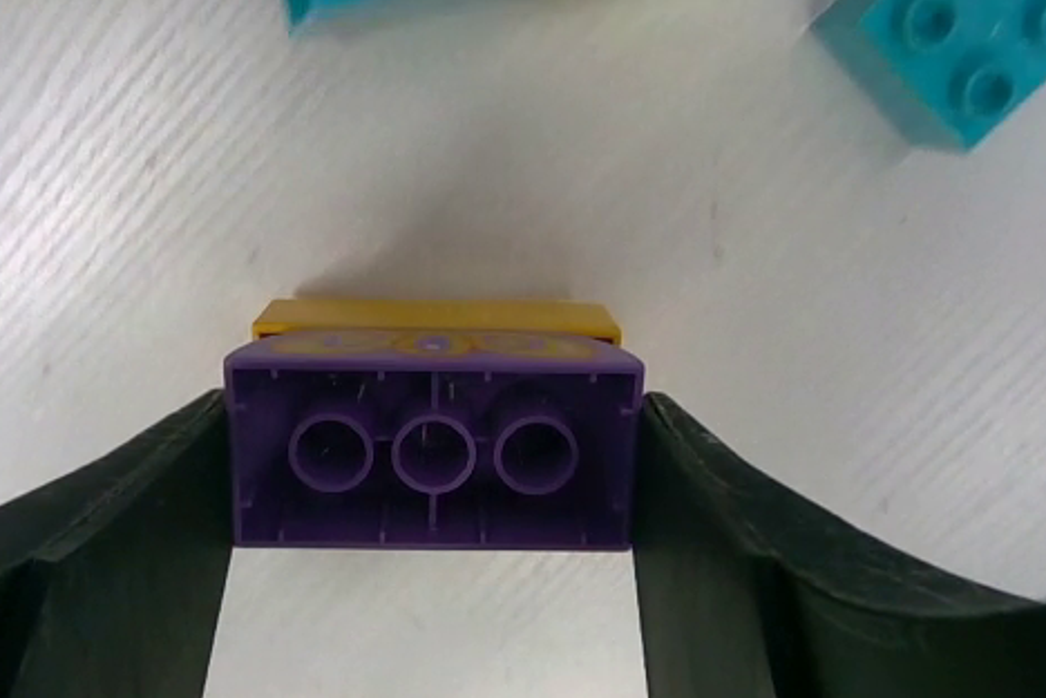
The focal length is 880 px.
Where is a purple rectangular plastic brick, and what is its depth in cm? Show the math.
Location: (419, 439)
Opposite edges: (232, 437), (632, 442)
Apparent size = sqrt((632 - 232)^2 + (442 - 437)^2) = 400 px
Physical size: about 6.0 cm
Depth = focal length * physical size / apparent size = 880 * 6.0 / 400 = 13.2 cm
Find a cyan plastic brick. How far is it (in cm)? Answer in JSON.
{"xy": [971, 14], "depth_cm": 14.0}
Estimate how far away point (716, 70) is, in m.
0.159
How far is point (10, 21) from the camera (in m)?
0.154
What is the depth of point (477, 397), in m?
0.130
